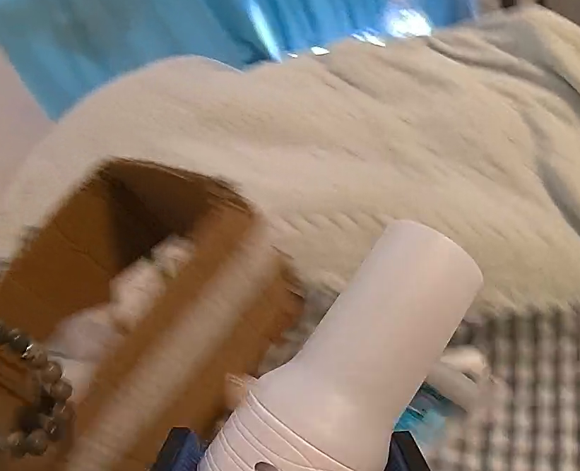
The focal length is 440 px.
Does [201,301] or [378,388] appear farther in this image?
[201,301]

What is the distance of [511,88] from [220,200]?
14.02 inches

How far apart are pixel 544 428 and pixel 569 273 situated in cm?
13.0

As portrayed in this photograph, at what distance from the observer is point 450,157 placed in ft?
1.344

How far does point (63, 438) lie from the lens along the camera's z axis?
214 millimetres

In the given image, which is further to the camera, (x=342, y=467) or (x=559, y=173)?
(x=559, y=173)

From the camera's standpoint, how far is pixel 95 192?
0.415 meters

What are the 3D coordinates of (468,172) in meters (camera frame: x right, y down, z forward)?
(0.170, -0.066, 0.393)

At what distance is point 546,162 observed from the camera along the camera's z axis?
371 mm

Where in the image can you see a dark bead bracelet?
(10, 393)

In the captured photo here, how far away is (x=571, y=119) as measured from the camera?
38.2cm

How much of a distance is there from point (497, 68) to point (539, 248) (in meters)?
0.256

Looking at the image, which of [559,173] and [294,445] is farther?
[559,173]

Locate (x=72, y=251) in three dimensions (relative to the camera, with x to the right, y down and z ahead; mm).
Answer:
(-222, 8, 407)

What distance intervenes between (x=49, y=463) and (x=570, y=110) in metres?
0.560

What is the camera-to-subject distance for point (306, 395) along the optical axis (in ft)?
0.337

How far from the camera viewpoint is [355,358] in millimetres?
107

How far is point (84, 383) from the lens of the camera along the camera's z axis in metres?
0.229
